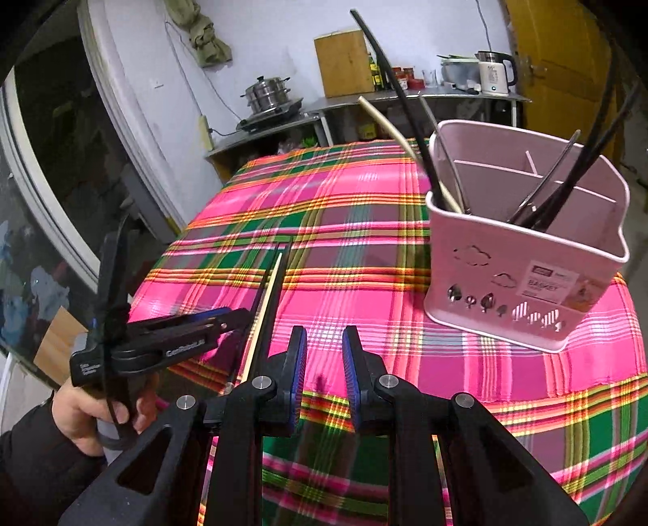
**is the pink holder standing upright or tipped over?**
it's standing upright on the table.

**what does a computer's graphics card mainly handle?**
rendering images for the display

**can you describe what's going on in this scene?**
a hand at the left is holding a black gripper device over a table with a bright plaid cloth, and another gripper's jaws reach in from the bottom. chopsticks lie on the cloth near a pink holder with utensils in it. behind the table there's a counter with a metal pot, a wooden board and a kettle.

**please estimate depth for the spot at 109,287
(in cm)**
Roughly 12.1 cm.

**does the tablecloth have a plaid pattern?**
yes, it does

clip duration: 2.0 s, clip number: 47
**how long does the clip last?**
the clip lasts 2.0 seconds.

